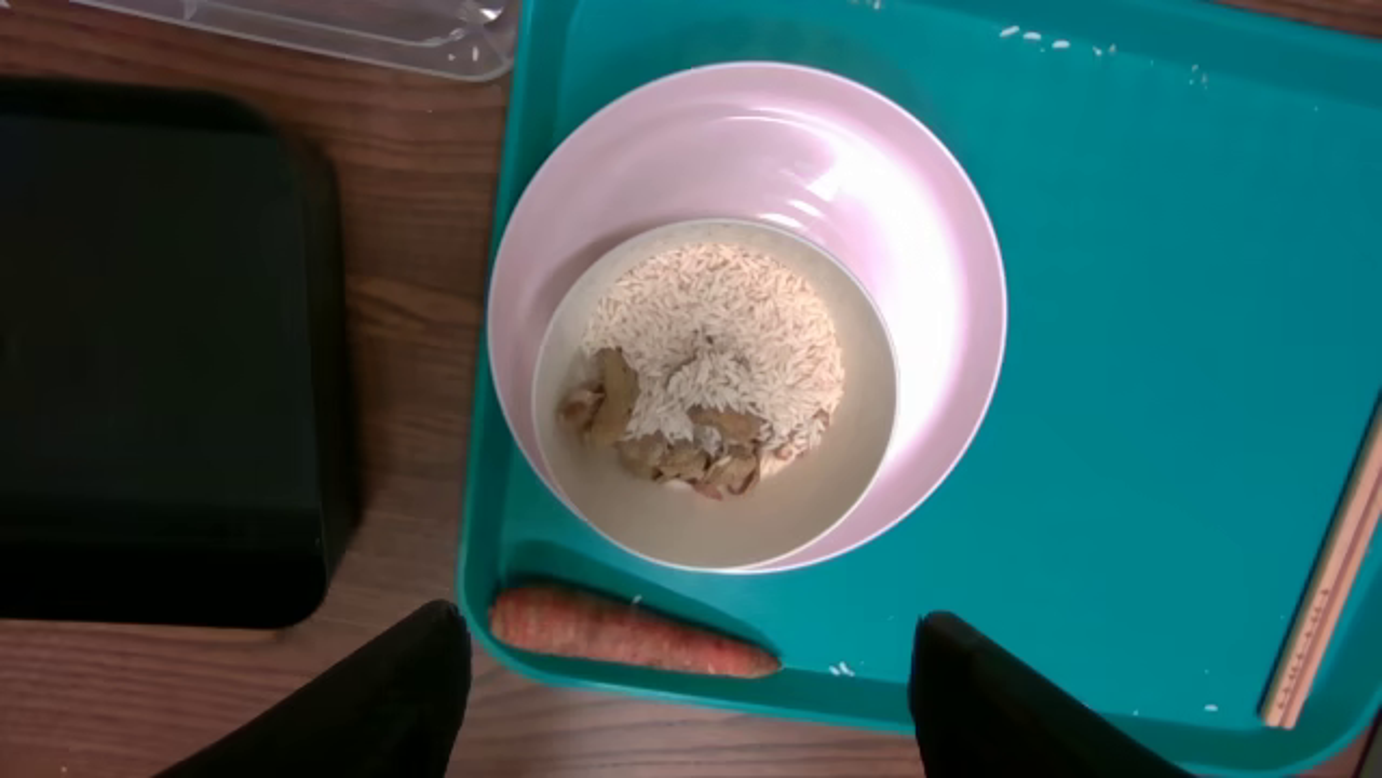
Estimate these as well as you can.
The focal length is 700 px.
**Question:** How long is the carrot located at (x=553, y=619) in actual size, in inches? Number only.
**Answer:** 4.9

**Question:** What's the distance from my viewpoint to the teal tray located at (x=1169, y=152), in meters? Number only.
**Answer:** 0.260

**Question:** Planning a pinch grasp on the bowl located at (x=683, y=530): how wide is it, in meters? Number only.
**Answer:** 0.121

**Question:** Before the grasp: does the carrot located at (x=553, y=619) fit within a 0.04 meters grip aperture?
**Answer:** yes

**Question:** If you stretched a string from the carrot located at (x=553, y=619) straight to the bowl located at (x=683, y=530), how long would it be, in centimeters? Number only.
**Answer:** 6.7

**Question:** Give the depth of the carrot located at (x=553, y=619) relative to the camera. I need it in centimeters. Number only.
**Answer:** 27.9

